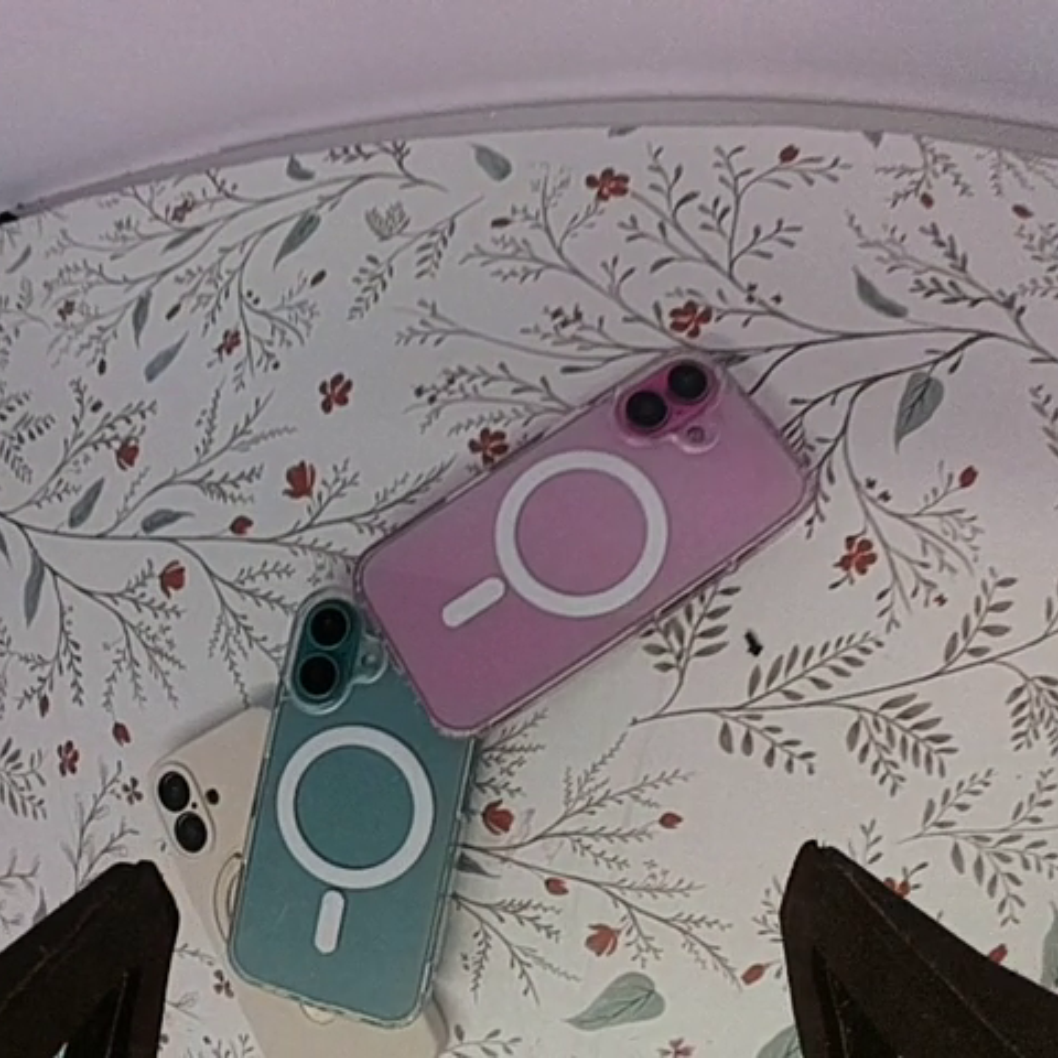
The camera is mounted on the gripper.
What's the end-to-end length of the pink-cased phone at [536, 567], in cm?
14.8

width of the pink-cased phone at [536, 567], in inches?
2.8

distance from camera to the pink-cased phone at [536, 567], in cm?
24.3

